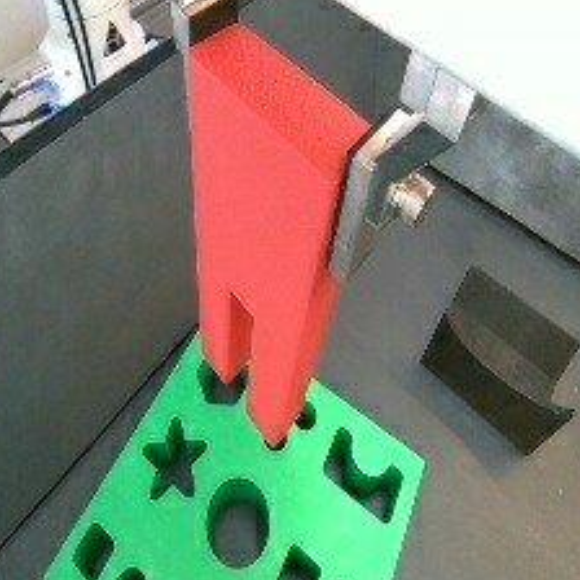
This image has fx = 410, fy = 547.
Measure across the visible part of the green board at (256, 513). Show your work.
True size ~ 24.0 cm
Edges: (116, 459), (394, 566)
Size in pixels = sqrt((394 - 116)**2 + (566 - 459)**2) = 298 px
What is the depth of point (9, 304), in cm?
37.1
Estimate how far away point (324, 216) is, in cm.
11.8
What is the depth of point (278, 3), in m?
0.534
